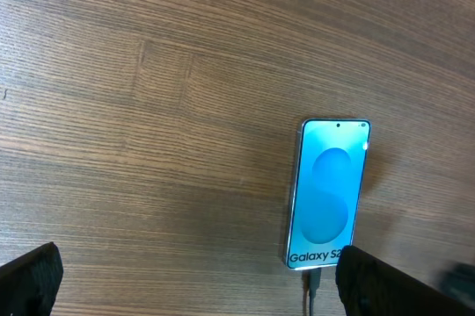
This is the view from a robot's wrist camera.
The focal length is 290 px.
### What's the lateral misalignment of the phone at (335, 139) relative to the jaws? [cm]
11.7 centimeters to the right

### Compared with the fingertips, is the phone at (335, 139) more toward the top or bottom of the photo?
top

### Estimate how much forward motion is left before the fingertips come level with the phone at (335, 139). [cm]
approx. 16.3 centimeters

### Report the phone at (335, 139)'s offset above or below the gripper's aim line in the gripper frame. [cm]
2.3 centimeters down

